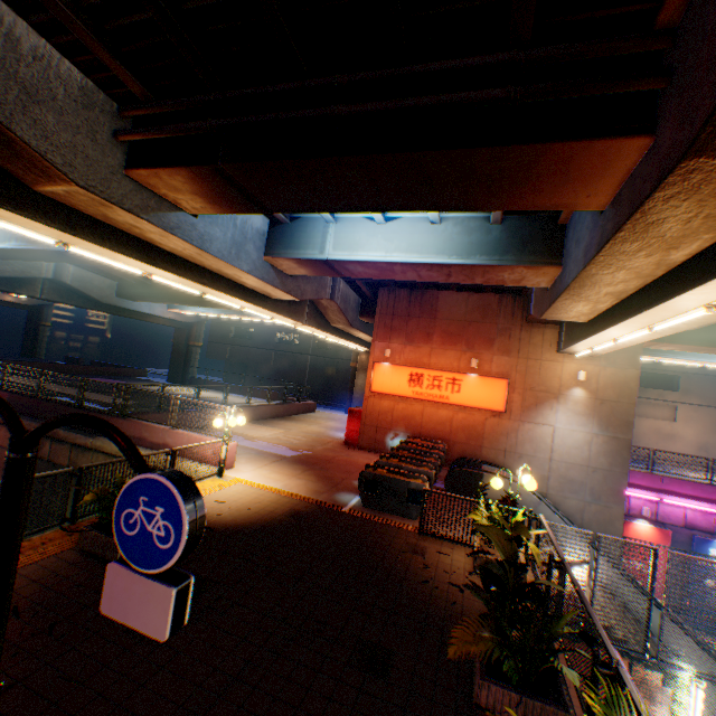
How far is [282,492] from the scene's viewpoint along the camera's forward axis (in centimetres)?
1100

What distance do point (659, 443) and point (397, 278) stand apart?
3785 cm

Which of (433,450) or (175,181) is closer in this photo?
(175,181)

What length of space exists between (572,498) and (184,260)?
18345mm

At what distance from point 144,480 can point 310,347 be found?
46070 millimetres

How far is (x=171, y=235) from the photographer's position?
30.3 ft

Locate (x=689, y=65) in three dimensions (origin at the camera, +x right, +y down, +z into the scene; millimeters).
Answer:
(3732, -3291, 4027)

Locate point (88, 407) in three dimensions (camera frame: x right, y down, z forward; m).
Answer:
(-11.03, 2.04, 14.67)

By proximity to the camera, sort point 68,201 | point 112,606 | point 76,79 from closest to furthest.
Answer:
point 112,606
point 76,79
point 68,201

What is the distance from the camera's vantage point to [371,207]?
796 centimetres

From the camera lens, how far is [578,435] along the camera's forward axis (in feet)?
52.7

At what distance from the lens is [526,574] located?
8.06 m

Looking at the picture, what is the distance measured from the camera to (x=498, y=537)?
5191mm

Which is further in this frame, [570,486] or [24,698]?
[570,486]

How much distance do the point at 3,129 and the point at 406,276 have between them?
10381 mm

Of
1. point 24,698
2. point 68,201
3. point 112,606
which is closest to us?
point 112,606

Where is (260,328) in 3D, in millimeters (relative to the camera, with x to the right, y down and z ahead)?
(-13817, -4185, 50531)

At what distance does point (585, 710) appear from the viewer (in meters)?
3.94

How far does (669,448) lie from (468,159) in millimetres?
42889

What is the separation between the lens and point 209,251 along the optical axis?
10469 mm

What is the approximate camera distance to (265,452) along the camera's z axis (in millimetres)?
15570

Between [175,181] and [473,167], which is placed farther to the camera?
[175,181]

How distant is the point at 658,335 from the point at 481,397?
8.11m
